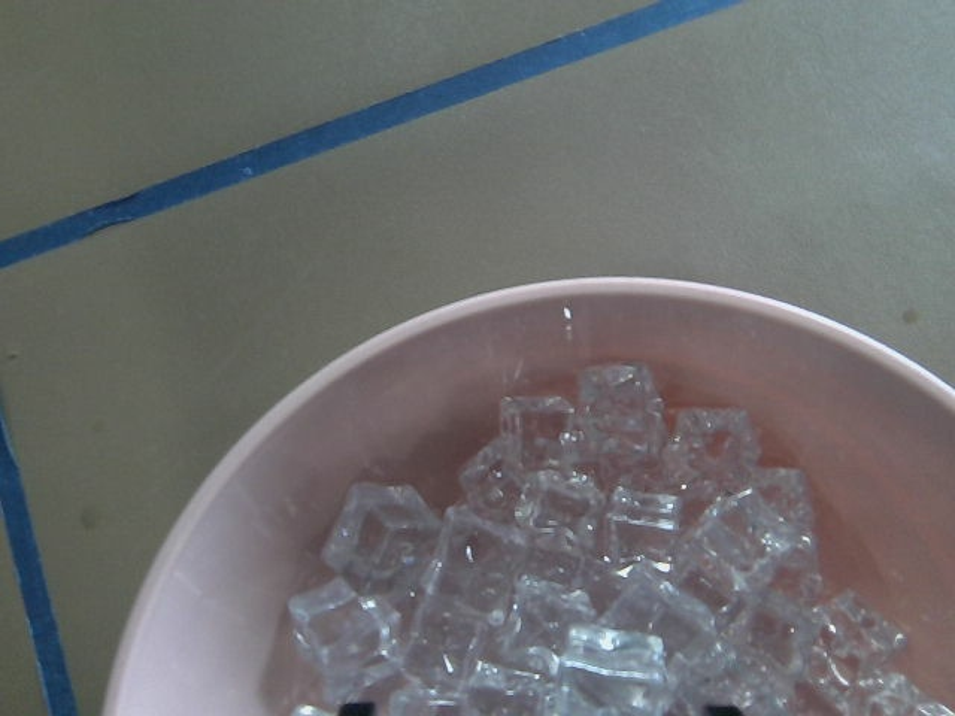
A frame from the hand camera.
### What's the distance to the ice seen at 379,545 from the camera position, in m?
0.193 m, roughly.

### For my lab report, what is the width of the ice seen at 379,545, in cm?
Something like 2.8 cm.

